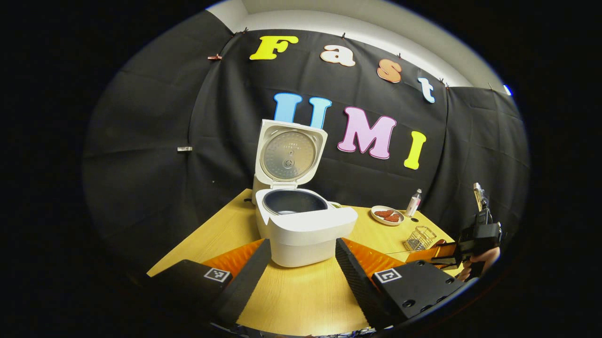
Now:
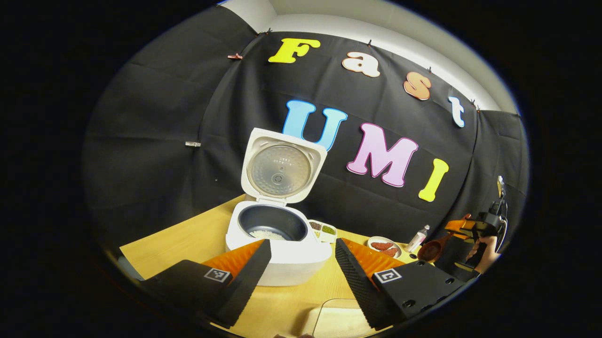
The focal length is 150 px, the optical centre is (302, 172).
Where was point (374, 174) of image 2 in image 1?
[362, 150]
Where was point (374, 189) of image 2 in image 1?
[364, 164]
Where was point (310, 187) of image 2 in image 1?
[316, 167]
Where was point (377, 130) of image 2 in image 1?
[359, 112]
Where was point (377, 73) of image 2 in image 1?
[353, 62]
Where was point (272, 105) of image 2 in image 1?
[258, 100]
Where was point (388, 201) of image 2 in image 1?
[378, 172]
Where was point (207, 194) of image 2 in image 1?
[207, 196]
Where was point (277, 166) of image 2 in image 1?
[287, 151]
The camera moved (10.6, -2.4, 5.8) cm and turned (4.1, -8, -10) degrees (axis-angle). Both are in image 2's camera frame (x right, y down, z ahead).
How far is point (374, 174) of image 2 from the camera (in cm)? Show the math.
In image 1: (362, 150)
Lens distortion: too large to triangulate
Depth by eye ~ 68.6 cm
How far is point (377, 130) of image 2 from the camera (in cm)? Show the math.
In image 1: (359, 112)
Lens distortion: too large to triangulate
Depth by eye ~ 65.5 cm
